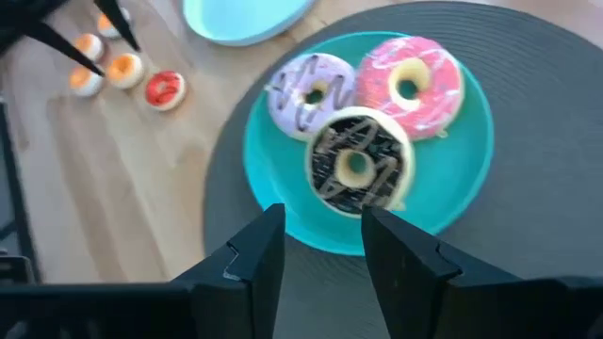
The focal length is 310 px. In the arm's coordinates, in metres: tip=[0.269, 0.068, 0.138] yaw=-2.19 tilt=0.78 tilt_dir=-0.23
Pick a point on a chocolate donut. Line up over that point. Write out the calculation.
Chocolate donut: at (358, 165)
Where the gripper would land: (381, 253)
Offset right in the image ≈ -0.007 m
Offset up in the image ≈ 0.060 m
Image right, in the arm's axes = (cos(yaw), sin(yaw)) = (cos(-2.19), sin(-2.19)) = (-0.580, -0.814)
Image up, in the arm's axes = (-sin(yaw), cos(yaw)) = (0.814, -0.580)
Move = offset right × image right + offset up × image up = -0.007 × (-0.580, -0.814) + 0.060 × (0.814, -0.580) = (0.053, -0.029) m
Goal = tip + move = (0.269, 0.068) + (0.053, -0.029) = (0.322, 0.039) m
Distance to move = √(0.053² + (-0.029)²) = 0.060 m
Lined up already (within 0.02 m)? 0.060 ≥ 0.02, so no
